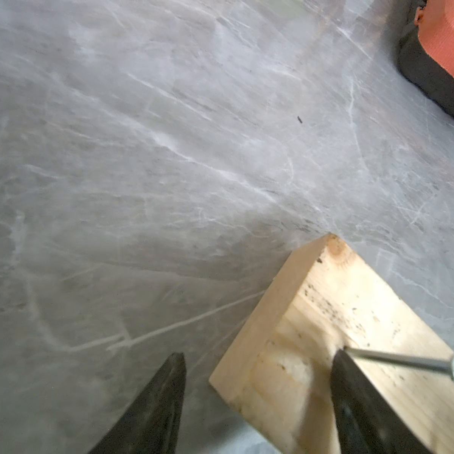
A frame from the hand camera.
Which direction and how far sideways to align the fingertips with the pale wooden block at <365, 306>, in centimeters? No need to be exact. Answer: 5 centimeters right.
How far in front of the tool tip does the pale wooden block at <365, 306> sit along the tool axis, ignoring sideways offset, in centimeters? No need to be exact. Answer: ~2 centimeters.
